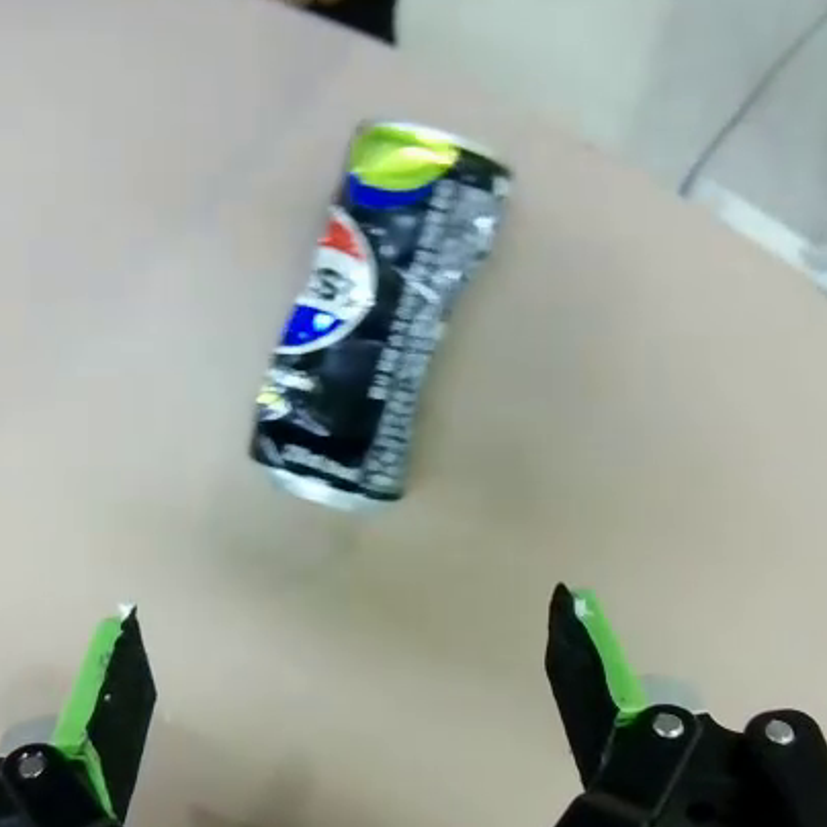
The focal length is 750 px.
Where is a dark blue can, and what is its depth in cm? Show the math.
Location: (377, 316)
Opposite edges: (310, 500), (443, 132)
Apparent size = √((443 - 310)² + (500 - 132)²) = 391 px
Physical size ≈ 11.1 cm
Depth = focal length × physical size / apparent size = 750 × 11.1 / 391 = 21.3 cm
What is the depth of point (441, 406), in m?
0.252
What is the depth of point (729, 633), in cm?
25.6
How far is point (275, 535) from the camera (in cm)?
26.3
